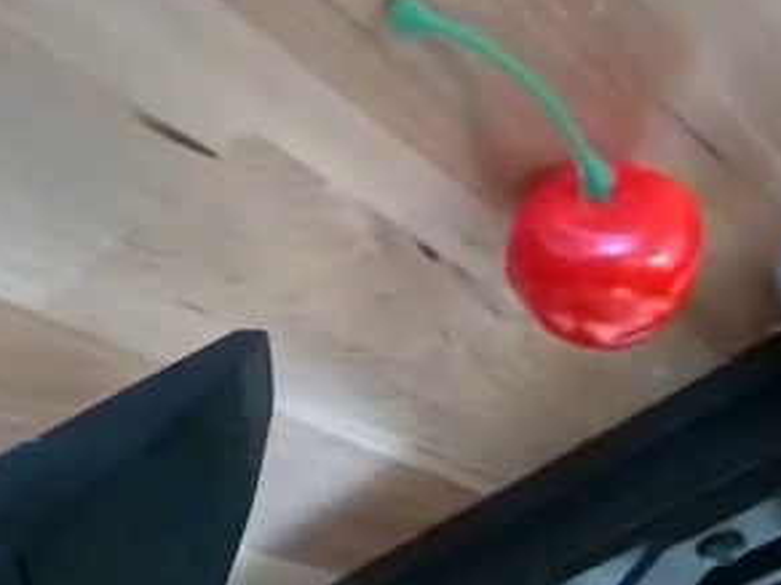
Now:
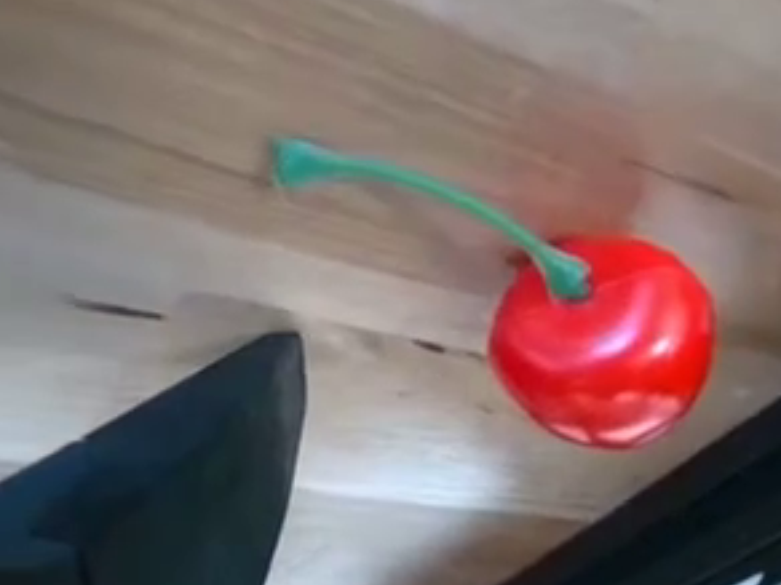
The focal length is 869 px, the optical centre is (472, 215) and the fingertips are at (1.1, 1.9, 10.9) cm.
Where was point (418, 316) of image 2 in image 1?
[433, 214]
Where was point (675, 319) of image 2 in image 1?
[676, 233]
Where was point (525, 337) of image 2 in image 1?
[549, 228]
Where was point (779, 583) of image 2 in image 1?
[663, 553]
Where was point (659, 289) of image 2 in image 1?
[668, 205]
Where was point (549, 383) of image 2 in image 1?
[558, 271]
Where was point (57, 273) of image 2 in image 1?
[144, 80]
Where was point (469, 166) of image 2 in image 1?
[537, 61]
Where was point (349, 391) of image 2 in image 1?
[339, 286]
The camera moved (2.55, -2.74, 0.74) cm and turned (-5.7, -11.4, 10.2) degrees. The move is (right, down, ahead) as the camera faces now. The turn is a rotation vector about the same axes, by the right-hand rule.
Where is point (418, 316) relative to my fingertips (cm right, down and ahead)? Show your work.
Same point in image 1: (433, 214)
Lens distortion: small
Without the rotation = (433, 214) rotated by (5.7, 11.4, -10.2) degrees = (599, 118)
Parallax in y = 118 - 316 = -198 px
Pixels from centre = 118 - 215 = -97 px
Depth = (focal length · move down - pixels from centre · move ahead) / parallax = (869 · (-2.74) - (-97) · 0.74) / (-198) = (-2381.06 - (-71.78)) / (-198) = -2309.28 / (-198) = 11.7 cm
Right of the camera = (x - centre x) · depth / focal length = (418 - 472) · 11.7 / 869 = -0.7 cm
Down from the camera = (y - centre y) · depth / focal length = (316 - 215) · 11.7 / 869 = 1.4 cm
From the fingertips = (right, down, depth) - fingertips = (-0.7, 1.4, 11.7) - (1.1, 1.9, 10.9) = (-1.8, -0.5, 0.8) cm
Between the fingers? maybe
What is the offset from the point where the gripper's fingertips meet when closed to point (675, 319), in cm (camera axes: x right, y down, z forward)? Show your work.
Same point in image 1: (676, 233)
Lens distortion: small
Without the rotation = (676, 233) rotated by (5.7, 11.4, -10.2) degrees = (863, 89)
Parallax in y = 89 - 319 = -230 px
Pixels from centre = 89 - 215 = -126 px
Depth = (focal length · move down - pixels from centre · move ahead) / parallax = (869 · (-2.74) - (-126) · 0.74) / (-230) = (-2381.06 - (-93.24)) / (-230) = -2287.82 / (-230) = 9.9 cm
Right of the camera = (x - centre x) · depth / focal length = (675 - 472) · 9.9 / 869 = 2.3 cm
Down from the camera = (y - centre y) · depth / focal length = (319 - 215) · 9.9 / 869 = 1.2 cm
From the fingertips = (right, down, depth) - fingertips = (2.3, 1.2, 9.9) - (1.1, 1.9, 10.9) = (1.2, -0.7, -1.0) cm
Between the fingers? yes
